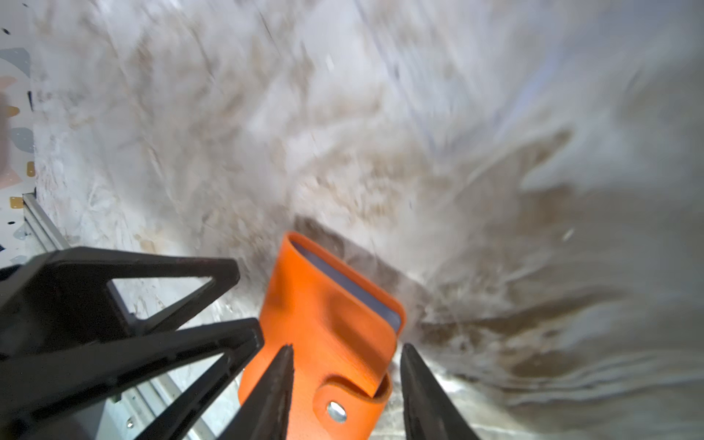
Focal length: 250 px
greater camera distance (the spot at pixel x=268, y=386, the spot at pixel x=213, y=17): the spot at pixel x=213, y=17
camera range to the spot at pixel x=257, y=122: 5.7 inches
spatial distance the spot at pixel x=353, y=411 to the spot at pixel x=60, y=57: 18.0 inches
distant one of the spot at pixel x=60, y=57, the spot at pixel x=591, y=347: the spot at pixel x=60, y=57
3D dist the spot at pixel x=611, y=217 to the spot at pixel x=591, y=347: 1.6 inches
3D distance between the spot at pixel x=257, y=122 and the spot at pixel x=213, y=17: 2.9 inches
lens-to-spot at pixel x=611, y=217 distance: 3.0 inches
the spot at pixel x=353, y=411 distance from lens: 4.1 inches
